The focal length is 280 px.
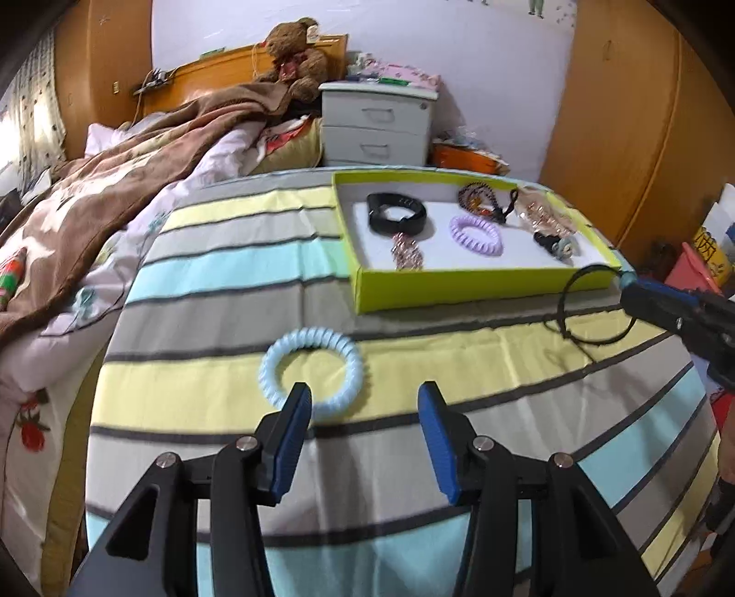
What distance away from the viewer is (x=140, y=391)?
0.418 feet

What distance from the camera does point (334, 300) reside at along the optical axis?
7.17 inches

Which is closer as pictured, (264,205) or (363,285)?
(363,285)

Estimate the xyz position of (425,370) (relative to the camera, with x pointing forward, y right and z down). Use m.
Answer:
(0.154, 0.035, 0.030)

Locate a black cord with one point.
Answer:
(593, 303)

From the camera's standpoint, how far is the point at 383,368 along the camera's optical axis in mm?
152

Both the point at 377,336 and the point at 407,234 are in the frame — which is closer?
the point at 377,336

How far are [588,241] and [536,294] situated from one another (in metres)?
0.14

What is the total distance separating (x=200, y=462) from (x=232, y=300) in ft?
0.42

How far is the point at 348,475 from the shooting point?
0.376 feet

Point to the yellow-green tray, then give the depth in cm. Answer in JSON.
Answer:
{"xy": [460, 287], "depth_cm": 17.2}

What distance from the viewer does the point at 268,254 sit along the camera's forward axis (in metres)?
0.21

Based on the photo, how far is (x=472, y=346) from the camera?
165 millimetres

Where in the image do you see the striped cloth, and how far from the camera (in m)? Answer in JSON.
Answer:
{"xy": [207, 317], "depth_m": 0.166}

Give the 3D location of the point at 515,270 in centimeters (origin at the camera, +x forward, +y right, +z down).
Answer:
(16.7, 10.1, -3.0)

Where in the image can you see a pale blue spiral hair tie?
(307, 372)

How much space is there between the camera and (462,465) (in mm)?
70

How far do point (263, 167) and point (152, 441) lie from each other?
773 millimetres

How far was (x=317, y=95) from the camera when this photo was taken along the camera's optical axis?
79.2 cm

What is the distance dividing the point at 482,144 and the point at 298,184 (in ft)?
4.13

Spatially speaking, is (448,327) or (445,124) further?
(445,124)
